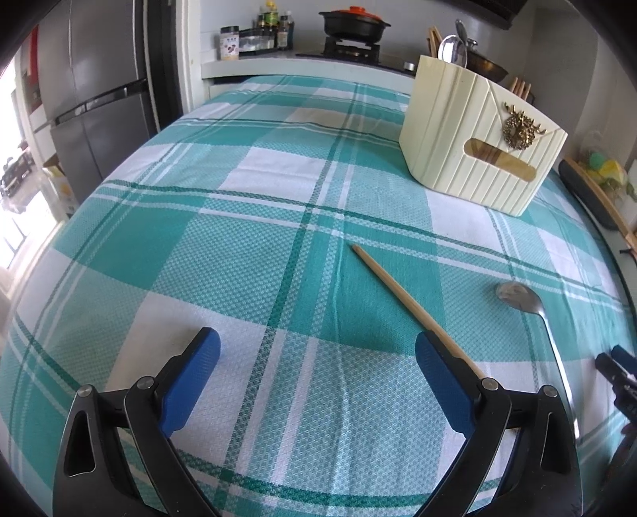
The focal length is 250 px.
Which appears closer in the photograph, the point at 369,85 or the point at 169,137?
the point at 169,137

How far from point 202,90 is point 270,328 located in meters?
0.720

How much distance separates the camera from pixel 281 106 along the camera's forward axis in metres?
0.332

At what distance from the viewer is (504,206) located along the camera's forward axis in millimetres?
206

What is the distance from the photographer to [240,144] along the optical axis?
0.236m

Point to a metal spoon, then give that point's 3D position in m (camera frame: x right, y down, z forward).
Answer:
(522, 298), at (0.145, 0.024, 0.127)

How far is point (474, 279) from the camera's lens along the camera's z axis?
0.500 feet

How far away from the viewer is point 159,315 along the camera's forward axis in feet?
0.379

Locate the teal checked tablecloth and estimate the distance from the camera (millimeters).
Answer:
(247, 223), 163 millimeters

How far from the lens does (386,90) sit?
47.5 cm

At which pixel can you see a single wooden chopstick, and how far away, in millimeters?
(402, 296), 134 millimeters

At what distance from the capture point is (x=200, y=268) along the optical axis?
137 mm

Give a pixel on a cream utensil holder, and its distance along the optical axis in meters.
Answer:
(473,139), 0.163 meters

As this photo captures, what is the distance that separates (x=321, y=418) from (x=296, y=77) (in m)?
0.656

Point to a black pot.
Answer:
[354,21]

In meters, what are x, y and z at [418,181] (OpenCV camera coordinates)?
(0.102, -0.082, 0.222)

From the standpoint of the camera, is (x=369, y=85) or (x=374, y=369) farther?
(x=369, y=85)

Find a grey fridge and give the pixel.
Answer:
(91, 91)

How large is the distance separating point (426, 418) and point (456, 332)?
5.5 cm

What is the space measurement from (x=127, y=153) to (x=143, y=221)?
0.824 m

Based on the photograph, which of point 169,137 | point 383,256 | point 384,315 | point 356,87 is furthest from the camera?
point 356,87

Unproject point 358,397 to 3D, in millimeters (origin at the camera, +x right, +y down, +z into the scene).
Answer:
(20, 63, 102)

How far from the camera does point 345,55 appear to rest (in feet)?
1.904
